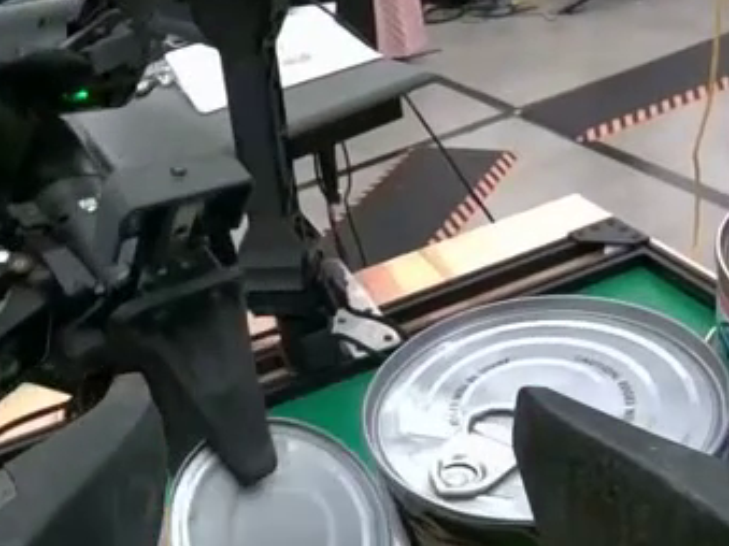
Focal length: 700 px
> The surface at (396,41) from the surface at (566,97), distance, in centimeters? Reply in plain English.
Straight-line distance, the surface at (396,41) to the surface at (566,97): 156.2 centimeters.
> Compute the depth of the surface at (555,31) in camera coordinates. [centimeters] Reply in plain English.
From the lens, the surface at (555,31) is about 491.9 centimeters away.
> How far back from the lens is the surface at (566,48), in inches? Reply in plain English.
The surface at (566,48) is at a depth of 180.2 inches.
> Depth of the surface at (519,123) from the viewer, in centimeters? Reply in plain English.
The depth of the surface at (519,123) is 371.0 centimeters.
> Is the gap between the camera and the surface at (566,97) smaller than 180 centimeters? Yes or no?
No.
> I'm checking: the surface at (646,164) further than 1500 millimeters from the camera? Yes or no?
Yes.
